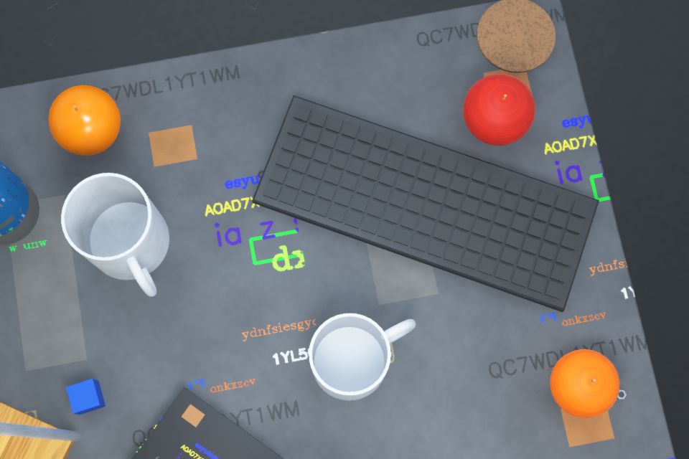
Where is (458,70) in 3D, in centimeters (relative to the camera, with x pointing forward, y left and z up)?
(120.6, -13.0, 18.1)

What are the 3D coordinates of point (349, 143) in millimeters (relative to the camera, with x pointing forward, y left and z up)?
(1169, -5, 95)

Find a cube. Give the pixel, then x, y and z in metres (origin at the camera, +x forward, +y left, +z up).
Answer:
[85, 396], at (1.097, 0.268, -0.174)

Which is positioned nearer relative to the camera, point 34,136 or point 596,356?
point 596,356

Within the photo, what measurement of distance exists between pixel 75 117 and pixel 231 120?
0.568 ft

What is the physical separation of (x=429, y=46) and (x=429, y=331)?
328 mm

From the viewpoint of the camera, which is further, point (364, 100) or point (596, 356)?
point (364, 100)

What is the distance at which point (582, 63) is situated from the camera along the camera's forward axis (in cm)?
197.2

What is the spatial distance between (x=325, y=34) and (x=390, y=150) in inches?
6.33

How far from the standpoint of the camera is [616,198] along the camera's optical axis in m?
1.916

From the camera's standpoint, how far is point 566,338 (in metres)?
1.141

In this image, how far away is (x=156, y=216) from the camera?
1.087 meters

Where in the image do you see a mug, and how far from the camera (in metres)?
[115, 227], 1.161 metres

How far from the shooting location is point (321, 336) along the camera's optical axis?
1102 millimetres

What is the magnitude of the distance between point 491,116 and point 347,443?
37.8cm

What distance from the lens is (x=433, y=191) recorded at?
1158mm

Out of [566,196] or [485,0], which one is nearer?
[566,196]

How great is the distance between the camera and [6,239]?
113.9 cm

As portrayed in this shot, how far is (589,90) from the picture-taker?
1960mm
